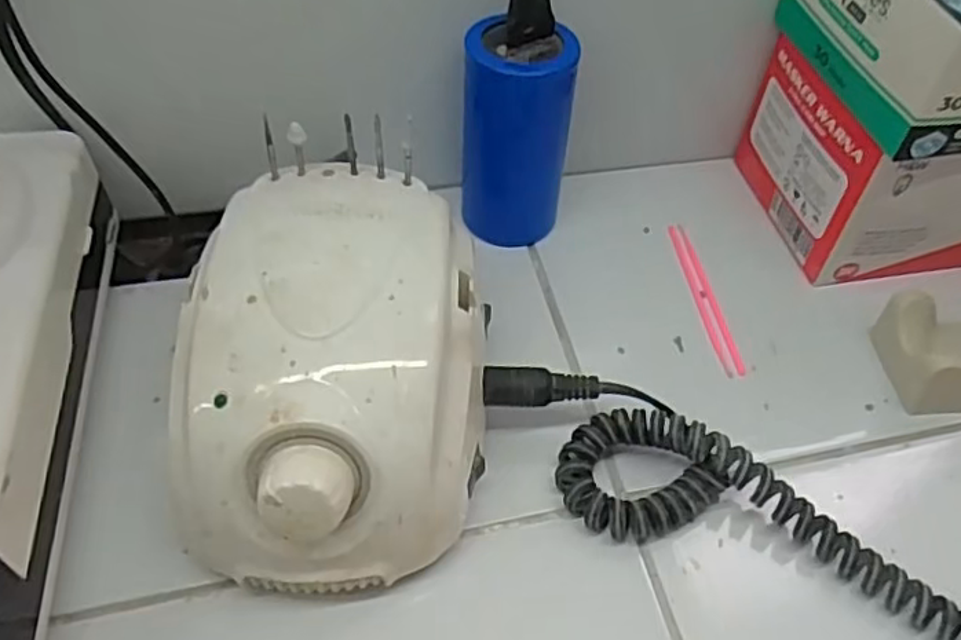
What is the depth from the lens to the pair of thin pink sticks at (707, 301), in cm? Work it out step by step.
Edges: (672, 225), (738, 377)
True span across the view ≈ 8.1 cm
Span in the image = √((738 − 672)² + (377 − 225)²) = 166 px
Focal length ≈ 780 px
Distance = focal length × true span / span in the image = 780 × 8.1 / 166 = 38.1 cm
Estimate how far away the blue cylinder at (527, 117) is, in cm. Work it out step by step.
Edges: (502, 14), (498, 246)
True span across the view ≈ 10.7 cm
Span in the image = √((502 − 498)² + (246 − 14)²) = 232 px
Distance = focal length × true span / span in the image = 780 × 10.7 / 232 = 36.0 cm
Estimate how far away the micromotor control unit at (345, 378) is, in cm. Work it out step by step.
Edges: (326, 163), (326, 593)
True span across the view ≈ 15.7 cm
Span in the image = 593 − 163 = 430 px
Distance = focal length × true span / span in the image = 780 × 15.7 / 430 = 28.5 cm
